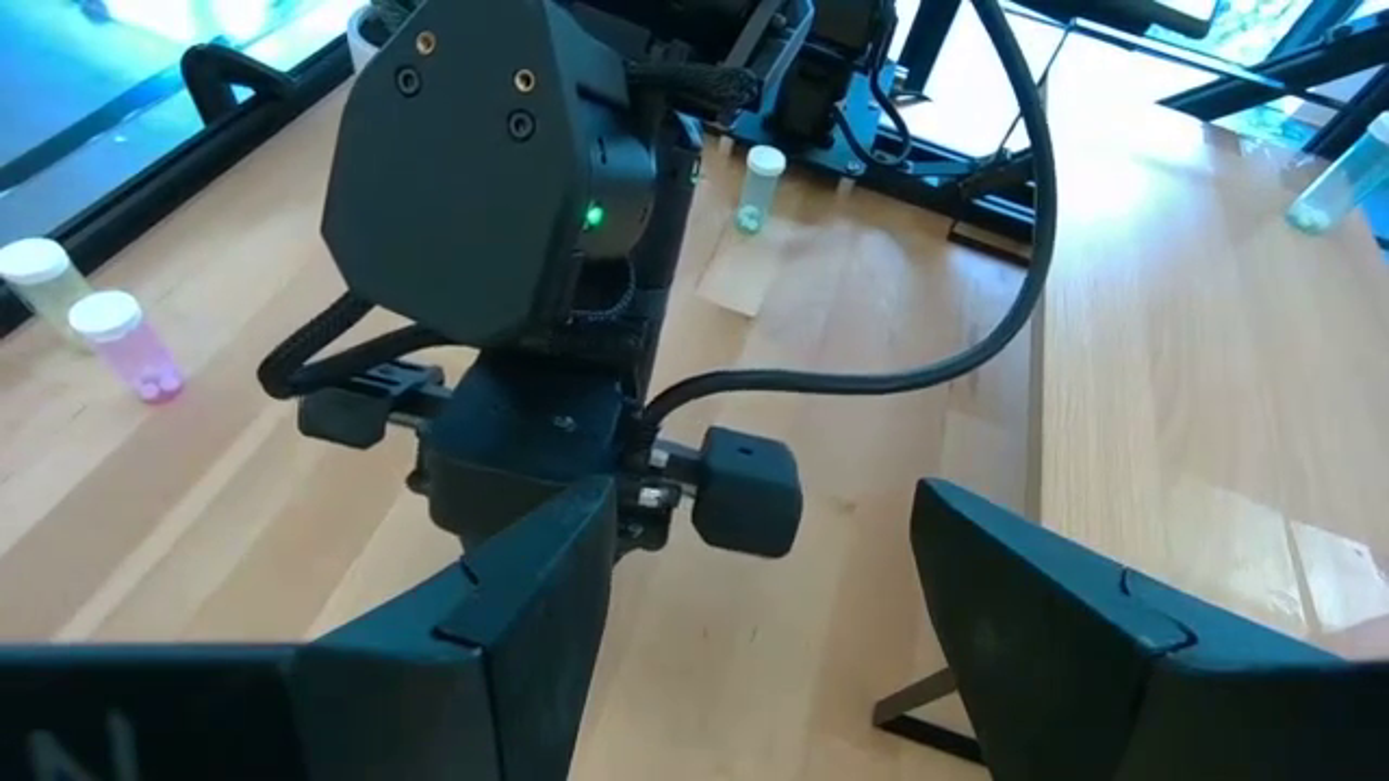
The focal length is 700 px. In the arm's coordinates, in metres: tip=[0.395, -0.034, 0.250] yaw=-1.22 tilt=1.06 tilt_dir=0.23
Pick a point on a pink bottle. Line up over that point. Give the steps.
Pink bottle: pixel (109, 324)
Spot straight below the gripper: below the picture
Error right in the picture ≈ -0.261 m
Error up in the picture ≈ 0.187 m
Picture right, in the arm's axes = (cos(yaw), sin(yaw)) = (cos(-1.22), sin(-1.22)) = (0.344, -0.939)
Picture up, in the arm's axes = (-sin(yaw), cos(yaw)) = (0.939, 0.344)
Move = error right · picture right + error up · picture up = -0.261 · (0.344, -0.939) + 0.187 · (0.939, 0.344) = (0.086, 0.309) m
New position = tip + move = (0.395, -0.034) + (0.086, 0.309) = (0.481, 0.275) m
Distance to move = √(0.086² + 0.309²) = 0.321 m
Lined up already (within 0.02 m)? 0.321 ≥ 0.02, so no
